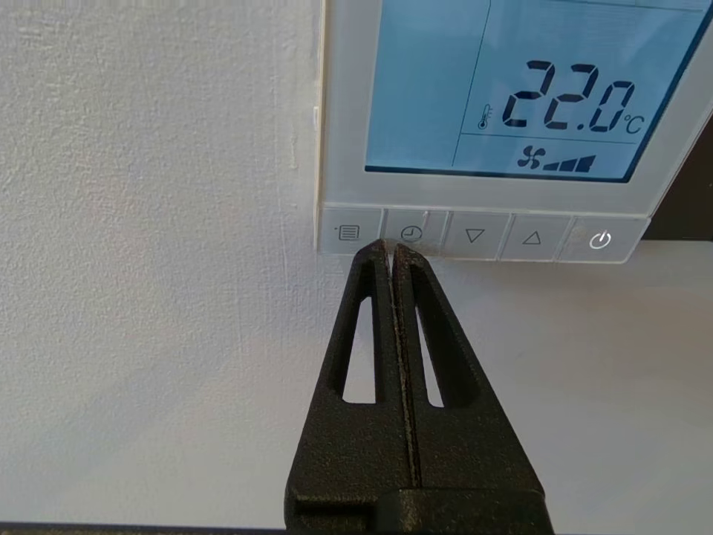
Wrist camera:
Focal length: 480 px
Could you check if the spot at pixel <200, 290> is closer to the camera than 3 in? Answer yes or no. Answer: No.
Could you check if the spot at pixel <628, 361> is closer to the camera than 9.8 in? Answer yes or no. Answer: Yes.
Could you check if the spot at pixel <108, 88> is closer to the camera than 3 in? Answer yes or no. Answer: No.
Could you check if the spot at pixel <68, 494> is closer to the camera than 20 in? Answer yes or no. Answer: Yes.
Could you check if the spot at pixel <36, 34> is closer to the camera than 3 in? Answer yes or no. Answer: No.
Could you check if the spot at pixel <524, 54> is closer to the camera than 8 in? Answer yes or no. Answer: Yes.
